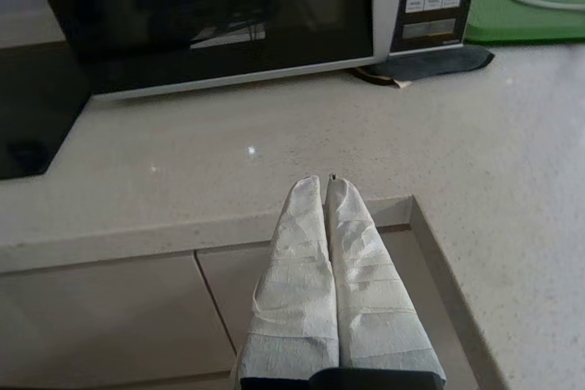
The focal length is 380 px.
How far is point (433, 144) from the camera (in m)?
0.397
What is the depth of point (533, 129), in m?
0.401
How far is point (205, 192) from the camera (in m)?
0.370
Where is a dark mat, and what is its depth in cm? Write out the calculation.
Location: (422, 60)
Opposite edges: (364, 74), (494, 55)
Apparent size = sqrt((494 - 364)^2 + (74 - 55)^2) = 131 px
Actual size: about 18.2 cm
Distance from the camera = focal length * actual size / apparent size = 380 * 18.2 / 131 = 52.8 cm
